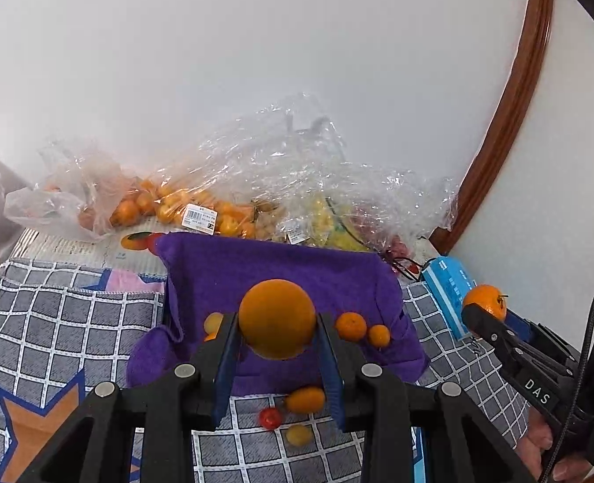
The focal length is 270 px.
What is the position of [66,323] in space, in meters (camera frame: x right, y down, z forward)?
(-0.265, 0.093, 0.218)

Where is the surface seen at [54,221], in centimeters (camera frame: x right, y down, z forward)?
(-27.4, -2.6, 21.6)

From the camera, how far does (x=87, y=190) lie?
0.786 feet

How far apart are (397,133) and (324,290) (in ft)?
1.152

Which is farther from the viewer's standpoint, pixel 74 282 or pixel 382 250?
pixel 382 250

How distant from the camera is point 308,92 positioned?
0.411 meters

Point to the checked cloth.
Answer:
(61,323)

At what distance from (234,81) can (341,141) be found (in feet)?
0.731

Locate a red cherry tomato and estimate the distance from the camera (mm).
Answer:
(271,418), 222 mm

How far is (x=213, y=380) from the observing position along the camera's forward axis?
67 millimetres

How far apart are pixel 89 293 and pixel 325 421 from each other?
319mm

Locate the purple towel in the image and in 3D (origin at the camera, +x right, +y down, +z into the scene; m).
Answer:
(282, 271), at (-0.022, 0.044, 0.401)

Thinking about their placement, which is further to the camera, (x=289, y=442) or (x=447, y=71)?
(x=447, y=71)

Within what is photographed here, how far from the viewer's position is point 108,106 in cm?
32.5

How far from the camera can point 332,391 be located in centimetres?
7.6

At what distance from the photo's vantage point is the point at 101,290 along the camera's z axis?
0.269 m

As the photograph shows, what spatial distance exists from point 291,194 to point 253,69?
8.58 inches

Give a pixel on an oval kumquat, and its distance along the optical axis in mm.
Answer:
[305, 399], 241 mm

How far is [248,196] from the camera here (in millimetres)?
434

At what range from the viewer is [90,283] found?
0.266 metres
